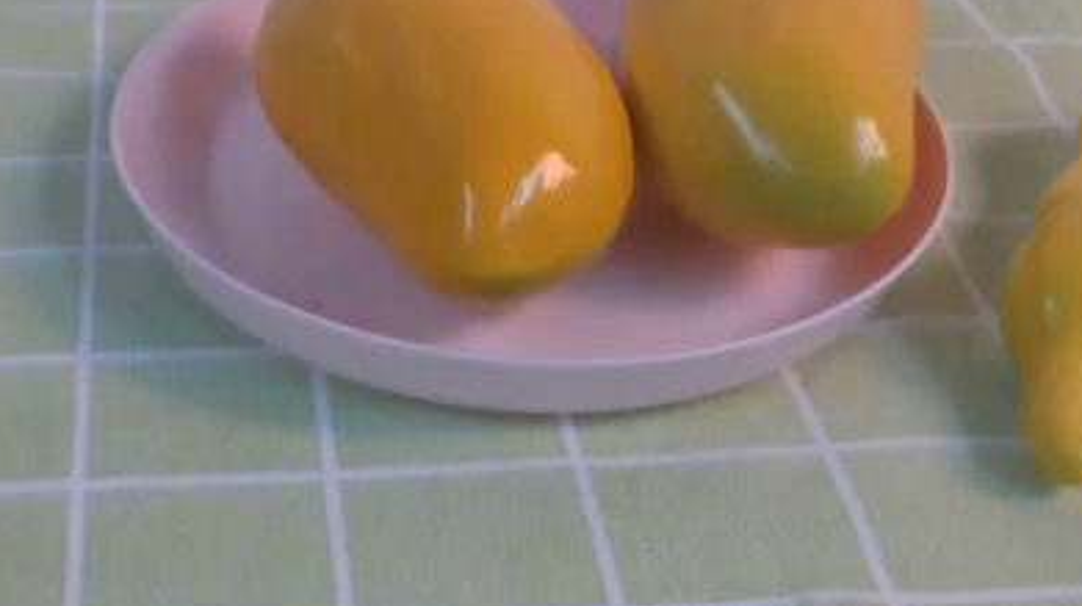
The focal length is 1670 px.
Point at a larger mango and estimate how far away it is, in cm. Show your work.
Position in the image: (427, 84)
Endpoints: (349, 206), (553, 2)
Span in pixels = sqrt((553 - 349)^2 + (206 - 2)^2) = 288 px
Actual span ≈ 6.2 cm
Distance = focal length * actual span / span in pixels = 1670 * 6.2 / 288 = 36.0 cm
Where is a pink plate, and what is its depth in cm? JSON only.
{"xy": [687, 316], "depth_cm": 35.4}
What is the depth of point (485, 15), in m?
0.339
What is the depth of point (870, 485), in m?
0.318
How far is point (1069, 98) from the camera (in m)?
0.429
